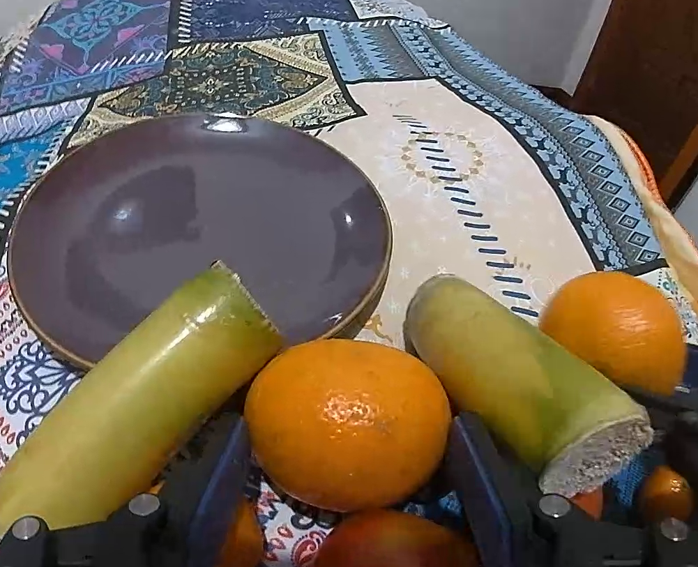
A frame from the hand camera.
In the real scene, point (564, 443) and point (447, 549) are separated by 0.042 m, point to point.
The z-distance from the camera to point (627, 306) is 0.134 m.
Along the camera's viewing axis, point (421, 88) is 0.364 m out.
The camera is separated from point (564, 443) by 0.089 m.
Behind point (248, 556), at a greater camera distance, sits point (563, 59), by 1.693 m.
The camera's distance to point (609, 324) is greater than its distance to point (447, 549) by 0.038 m.
